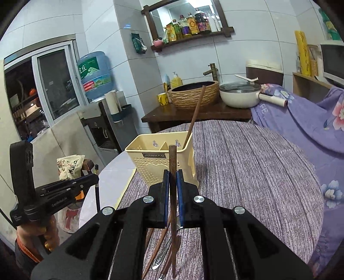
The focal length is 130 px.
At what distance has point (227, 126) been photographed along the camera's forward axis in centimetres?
56.7

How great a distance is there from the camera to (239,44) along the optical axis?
2.555 ft

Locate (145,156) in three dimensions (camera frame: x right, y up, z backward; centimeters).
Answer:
(-5.5, -3.7, -27.0)

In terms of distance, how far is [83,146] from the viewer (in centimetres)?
102.2

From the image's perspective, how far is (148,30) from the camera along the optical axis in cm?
98.3

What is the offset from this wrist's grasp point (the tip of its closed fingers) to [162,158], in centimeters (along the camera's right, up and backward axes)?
(-2.0, -0.1, -12.5)

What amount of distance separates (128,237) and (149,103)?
1139 millimetres

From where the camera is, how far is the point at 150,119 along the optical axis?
993mm

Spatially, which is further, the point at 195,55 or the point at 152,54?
the point at 152,54

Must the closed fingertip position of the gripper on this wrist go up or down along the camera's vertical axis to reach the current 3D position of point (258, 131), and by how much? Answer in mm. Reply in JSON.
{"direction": "up", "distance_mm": 68}

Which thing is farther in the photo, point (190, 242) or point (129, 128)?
point (129, 128)

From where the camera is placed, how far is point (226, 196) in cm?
28.0

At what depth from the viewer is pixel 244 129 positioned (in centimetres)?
51.2

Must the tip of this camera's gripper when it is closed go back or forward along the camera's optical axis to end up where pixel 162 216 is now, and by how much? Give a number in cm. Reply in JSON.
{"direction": "back", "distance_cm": 6.5}

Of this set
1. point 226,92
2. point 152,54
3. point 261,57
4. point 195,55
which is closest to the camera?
point 226,92

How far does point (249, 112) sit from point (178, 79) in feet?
2.425

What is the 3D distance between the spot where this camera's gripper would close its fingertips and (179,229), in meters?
0.192

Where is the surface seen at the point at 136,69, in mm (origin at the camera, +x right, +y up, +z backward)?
(-285, 554, -942)

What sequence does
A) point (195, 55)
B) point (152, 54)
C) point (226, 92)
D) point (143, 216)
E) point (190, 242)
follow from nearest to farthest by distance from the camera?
point (143, 216)
point (190, 242)
point (226, 92)
point (195, 55)
point (152, 54)

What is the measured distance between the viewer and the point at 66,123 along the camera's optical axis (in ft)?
2.840

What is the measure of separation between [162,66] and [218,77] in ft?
1.825

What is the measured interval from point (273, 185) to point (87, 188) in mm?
404

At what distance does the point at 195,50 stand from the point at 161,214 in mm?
1235

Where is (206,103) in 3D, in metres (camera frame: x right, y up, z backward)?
(0.232, 0.233, -0.838)

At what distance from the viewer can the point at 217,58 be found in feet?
3.067

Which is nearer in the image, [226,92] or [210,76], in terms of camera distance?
[226,92]

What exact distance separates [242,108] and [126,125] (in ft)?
2.977
